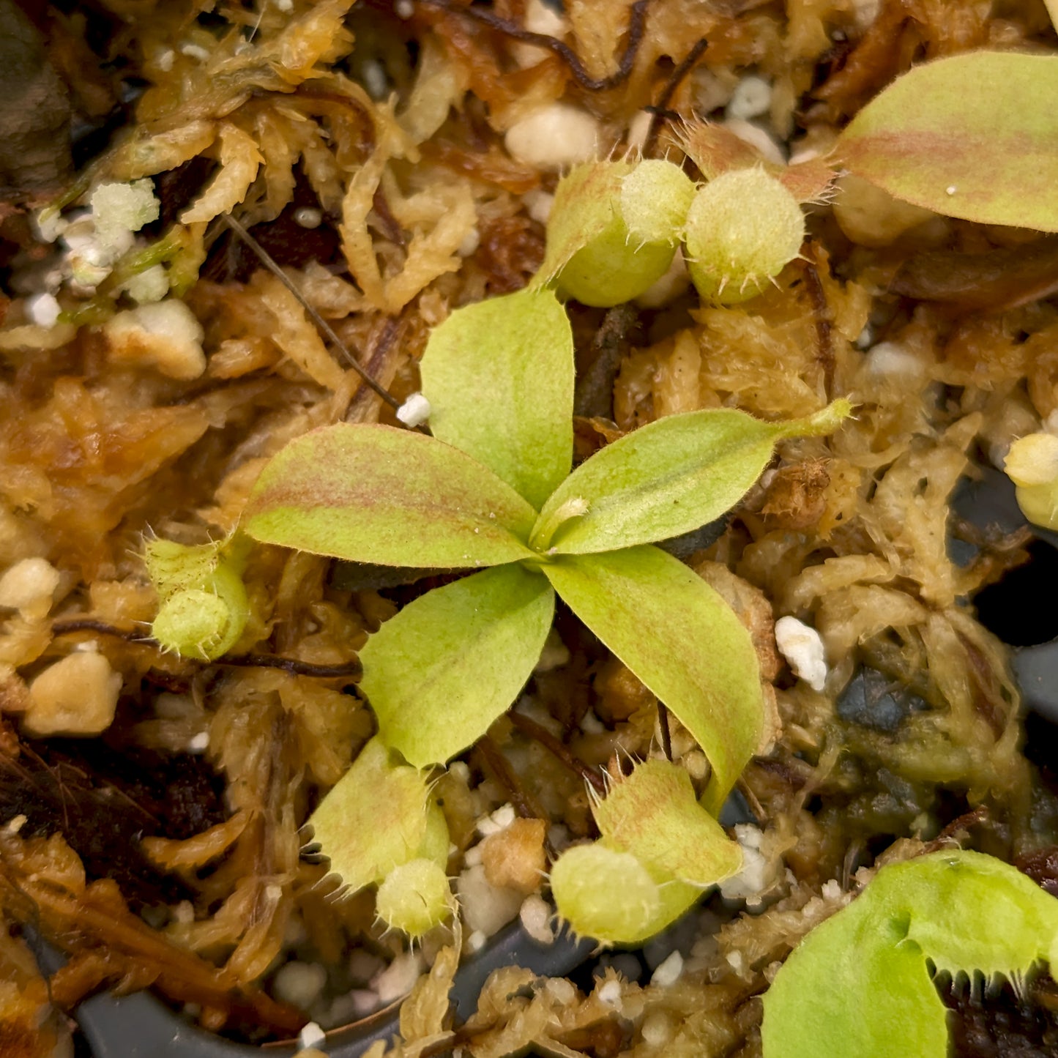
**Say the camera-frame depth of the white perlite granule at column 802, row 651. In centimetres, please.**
around 7.8 centimetres

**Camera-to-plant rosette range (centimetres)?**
around 7.7 centimetres

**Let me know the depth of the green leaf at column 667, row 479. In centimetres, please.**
around 7.4 centimetres

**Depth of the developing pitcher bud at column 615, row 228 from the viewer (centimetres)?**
around 7.6 centimetres

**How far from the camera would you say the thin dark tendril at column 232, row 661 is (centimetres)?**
around 7.8 centimetres

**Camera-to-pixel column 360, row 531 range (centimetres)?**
around 7.3 centimetres

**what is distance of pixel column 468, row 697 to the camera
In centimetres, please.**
around 7.4 centimetres

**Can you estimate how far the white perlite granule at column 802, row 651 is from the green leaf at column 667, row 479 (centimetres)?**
around 1.3 centimetres

